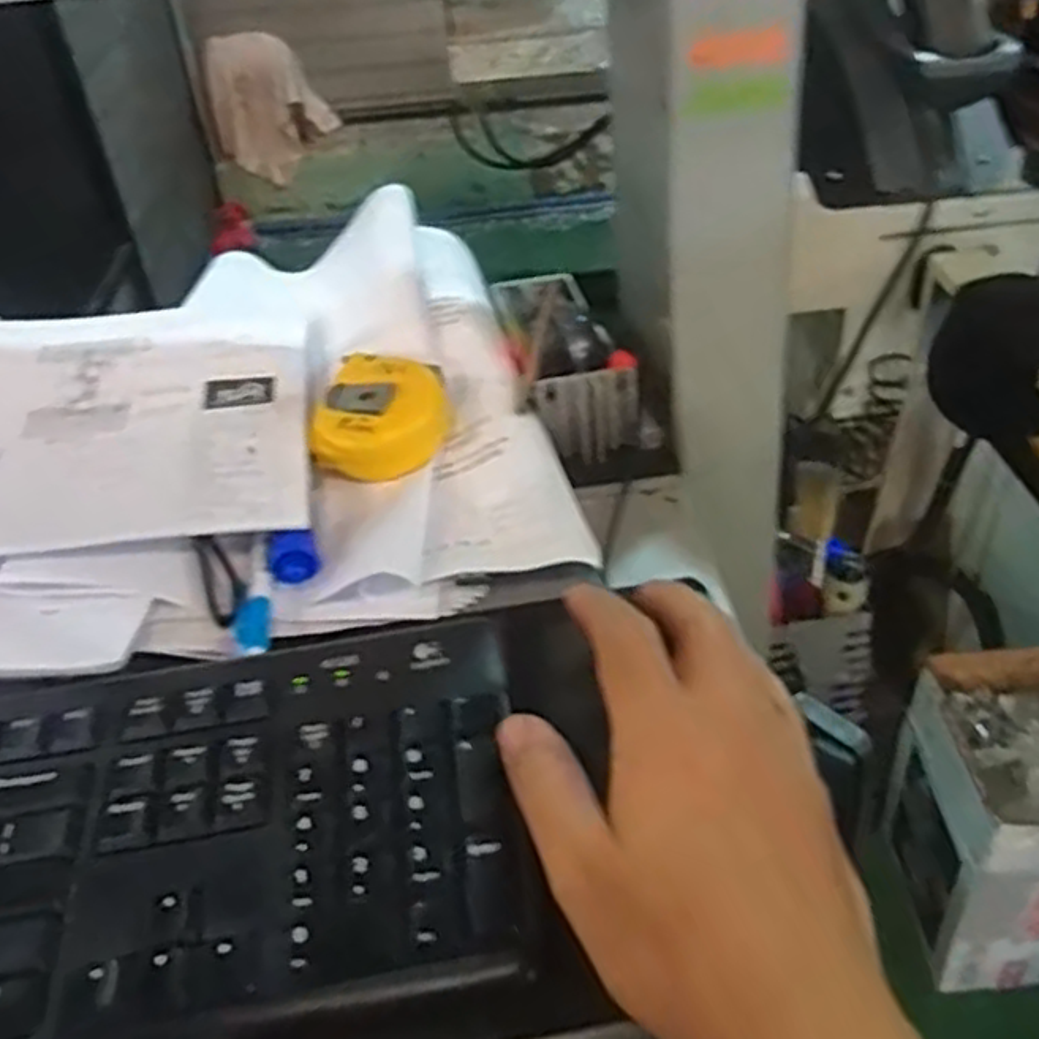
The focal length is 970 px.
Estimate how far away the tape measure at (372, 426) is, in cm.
50.0
